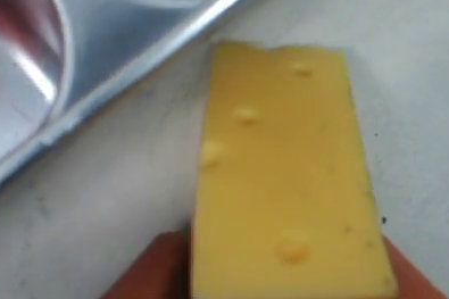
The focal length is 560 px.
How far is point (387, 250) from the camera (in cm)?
9.7
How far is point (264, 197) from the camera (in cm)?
10.0
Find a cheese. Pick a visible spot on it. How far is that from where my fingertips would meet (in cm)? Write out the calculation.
Where the fingertips would meet: pixel (270, 277), depth ~ 12.0 cm
Cheese: pixel (291, 262), depth ~ 9.2 cm
Ahead = object depth - fingertip depth = 9.2 - 12.0 = -2.8 cm
Right of the fingertips ~ 0.3 cm
Down from the fingertips ~ -1.0 cm
Distance = sqrt(ahead**2 + right**2 + down**2) = sqrt((-2.8)**2 + 0.3**2 + (-1.0)**2) = 3.0 cm
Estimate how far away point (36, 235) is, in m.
0.125
